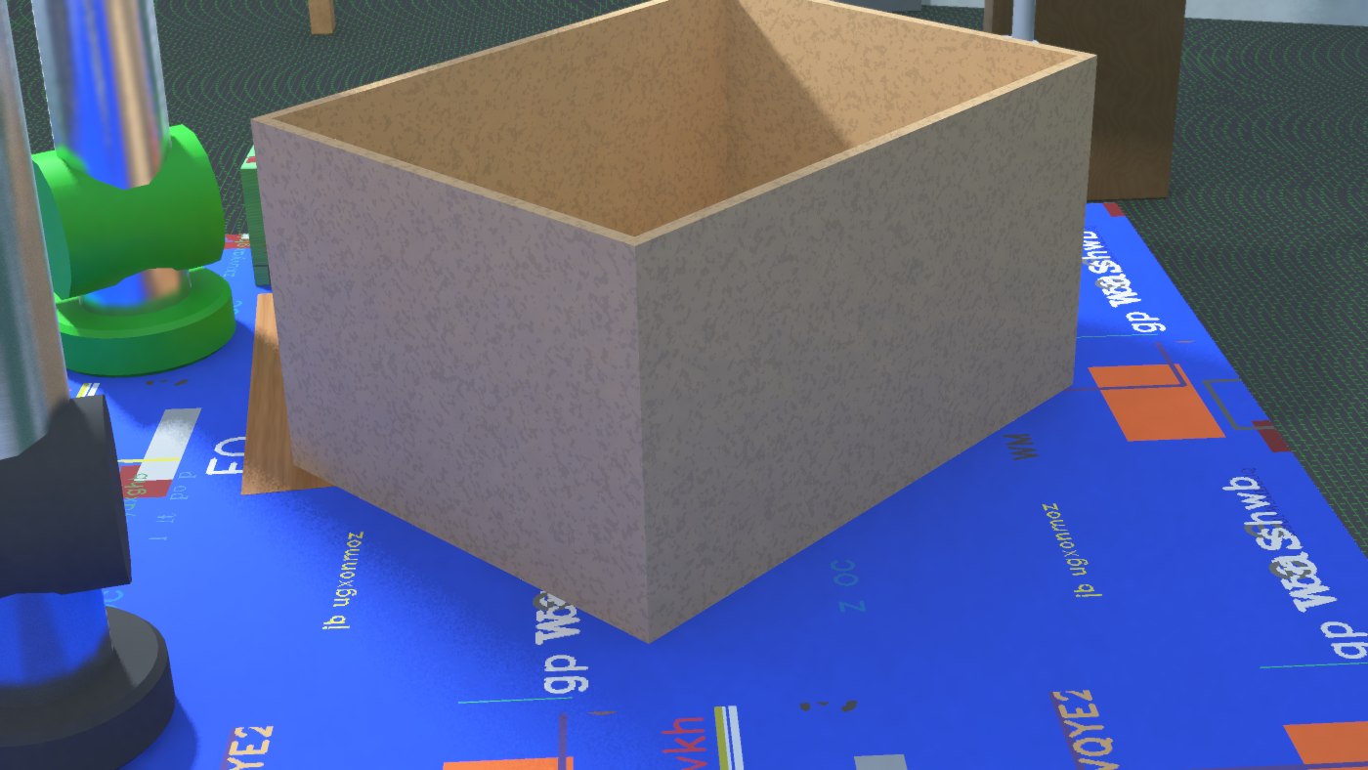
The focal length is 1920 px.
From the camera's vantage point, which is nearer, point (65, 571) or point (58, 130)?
point (65, 571)

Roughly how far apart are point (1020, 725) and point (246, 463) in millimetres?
513

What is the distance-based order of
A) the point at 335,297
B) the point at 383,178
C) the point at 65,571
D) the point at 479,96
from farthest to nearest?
1. the point at 479,96
2. the point at 335,297
3. the point at 383,178
4. the point at 65,571

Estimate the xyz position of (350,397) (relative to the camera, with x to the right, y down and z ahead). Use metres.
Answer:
(-0.192, 0.007, 1.105)

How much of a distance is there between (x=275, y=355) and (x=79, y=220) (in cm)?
15.9

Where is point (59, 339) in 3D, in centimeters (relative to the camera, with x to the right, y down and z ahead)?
(-28.3, -2.1, 87.2)

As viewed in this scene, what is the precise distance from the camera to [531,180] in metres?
1.24

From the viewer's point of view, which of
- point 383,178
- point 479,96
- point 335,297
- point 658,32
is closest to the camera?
point 383,178

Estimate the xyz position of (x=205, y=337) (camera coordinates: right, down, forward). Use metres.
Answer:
(-0.325, -0.032, 1.307)

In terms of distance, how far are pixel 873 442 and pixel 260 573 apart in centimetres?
35.0

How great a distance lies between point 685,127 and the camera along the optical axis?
134.2 cm

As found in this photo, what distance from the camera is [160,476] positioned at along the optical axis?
1165 mm

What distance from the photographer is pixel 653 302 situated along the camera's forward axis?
91.4cm

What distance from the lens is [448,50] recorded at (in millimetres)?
4182

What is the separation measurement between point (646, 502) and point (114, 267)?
494mm

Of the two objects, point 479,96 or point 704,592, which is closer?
point 704,592

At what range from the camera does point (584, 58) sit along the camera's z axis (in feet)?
4.10

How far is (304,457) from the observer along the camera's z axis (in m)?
1.16

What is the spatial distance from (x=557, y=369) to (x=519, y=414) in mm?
47

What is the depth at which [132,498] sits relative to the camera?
114.0 centimetres

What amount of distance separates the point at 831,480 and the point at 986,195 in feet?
0.62

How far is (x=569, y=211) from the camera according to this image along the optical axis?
127.9cm
